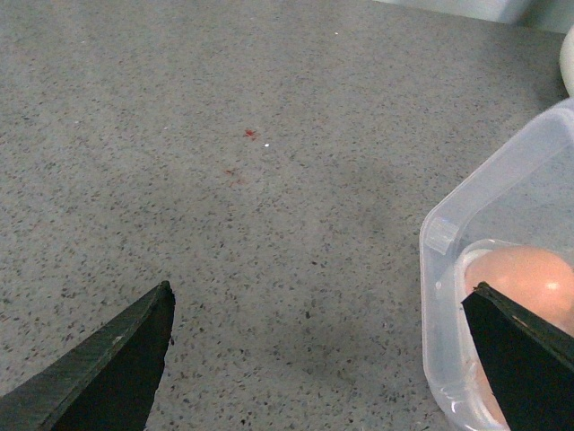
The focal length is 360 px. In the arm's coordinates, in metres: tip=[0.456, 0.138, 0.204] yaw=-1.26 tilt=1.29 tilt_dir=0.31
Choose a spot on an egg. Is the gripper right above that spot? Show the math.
Egg: pixel (533, 276)
Where the gripper would land: (298, 402)
Error right in the picture ≈ 0.097 m
Error up in the picture ≈ 0.034 m
Picture right, in the arm's axes = (cos(yaw), sin(yaw)) = (cos(-1.26), sin(-1.26)) = (0.306, -0.952)
Picture up, in the arm's axes = (-sin(yaw), cos(yaw)) = (0.952, 0.306)
Move = error right * picture right + error up * picture up = 0.097 * (0.306, -0.952) + 0.034 * (0.952, 0.306) = (0.062, -0.082) m
New position = tip + move = (0.456, 0.138) + (0.062, -0.082) = (0.518, 0.056) m
Length of the move = sqrt(0.062^2 + (-0.082)^2) = 0.103 m
Lined up (within 0.02 m)? 0.103 >= 0.02, so no
